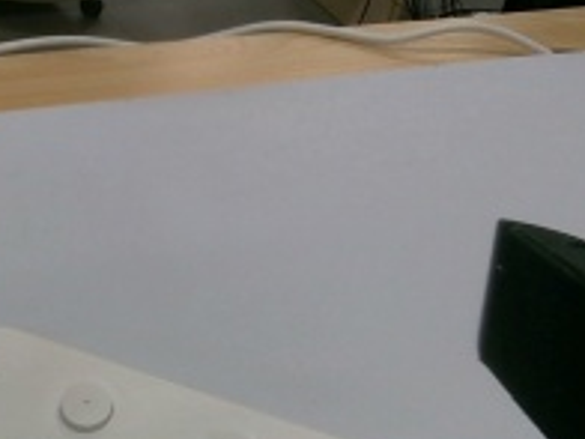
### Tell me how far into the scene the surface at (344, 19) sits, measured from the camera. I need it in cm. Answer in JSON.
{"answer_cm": 180.2}

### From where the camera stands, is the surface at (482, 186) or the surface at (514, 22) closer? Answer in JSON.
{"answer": "surface at (482, 186)"}

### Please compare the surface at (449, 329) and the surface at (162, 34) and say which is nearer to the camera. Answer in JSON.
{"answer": "surface at (449, 329)"}

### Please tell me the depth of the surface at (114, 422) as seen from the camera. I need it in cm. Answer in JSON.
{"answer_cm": 17.0}

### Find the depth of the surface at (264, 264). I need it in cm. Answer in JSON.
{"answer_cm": 27.2}

